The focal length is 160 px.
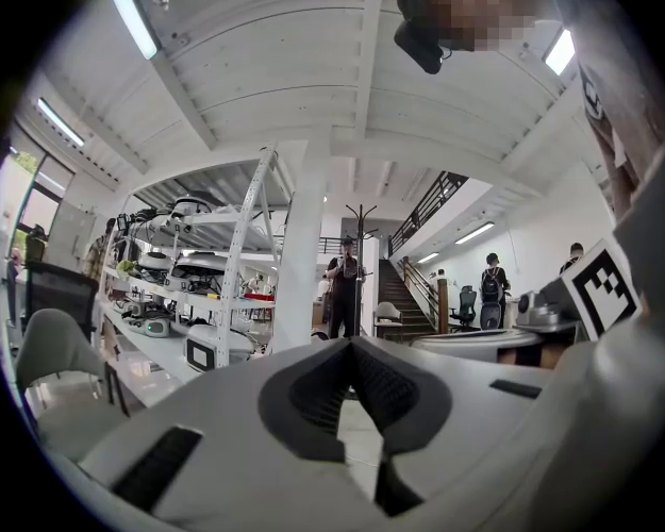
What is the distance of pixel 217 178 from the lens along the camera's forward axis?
0.915 metres

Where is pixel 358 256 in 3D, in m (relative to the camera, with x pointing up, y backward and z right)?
(0.078, -1.357, 0.219)

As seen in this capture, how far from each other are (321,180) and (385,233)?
5802mm

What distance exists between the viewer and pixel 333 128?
1354 mm

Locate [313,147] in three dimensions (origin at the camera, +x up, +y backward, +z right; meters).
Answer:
(1.100, -1.282, -0.189)

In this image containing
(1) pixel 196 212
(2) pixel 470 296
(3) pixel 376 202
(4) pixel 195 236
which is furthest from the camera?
(3) pixel 376 202

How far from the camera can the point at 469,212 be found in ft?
7.330

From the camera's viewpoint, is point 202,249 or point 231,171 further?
point 202,249

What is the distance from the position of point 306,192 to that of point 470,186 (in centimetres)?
258.6

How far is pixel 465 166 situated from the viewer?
131.1cm

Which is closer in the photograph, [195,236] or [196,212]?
[196,212]

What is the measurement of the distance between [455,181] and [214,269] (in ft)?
13.246

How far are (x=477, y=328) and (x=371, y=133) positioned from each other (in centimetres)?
418.6

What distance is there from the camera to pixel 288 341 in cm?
94.1

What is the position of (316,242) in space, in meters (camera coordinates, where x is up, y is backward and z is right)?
(0.177, -1.171, -0.118)

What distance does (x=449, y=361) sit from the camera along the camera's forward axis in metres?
0.062

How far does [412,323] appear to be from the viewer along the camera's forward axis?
2971 millimetres

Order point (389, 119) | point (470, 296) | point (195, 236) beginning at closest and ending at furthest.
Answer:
1. point (195, 236)
2. point (389, 119)
3. point (470, 296)

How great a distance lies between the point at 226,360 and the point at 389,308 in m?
2.489

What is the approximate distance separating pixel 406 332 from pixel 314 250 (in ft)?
8.677

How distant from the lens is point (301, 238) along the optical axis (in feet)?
3.566

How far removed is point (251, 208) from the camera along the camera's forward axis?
699 mm
